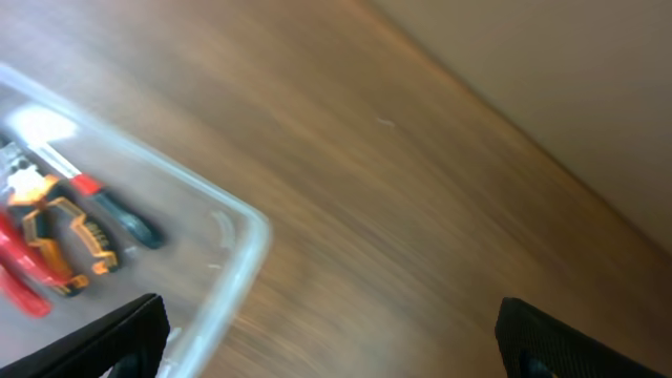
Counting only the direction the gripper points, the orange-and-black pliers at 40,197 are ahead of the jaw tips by 19.2 centimetres.
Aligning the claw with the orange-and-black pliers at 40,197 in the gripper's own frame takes 25.9 centimetres left and 6.0 centimetres down.
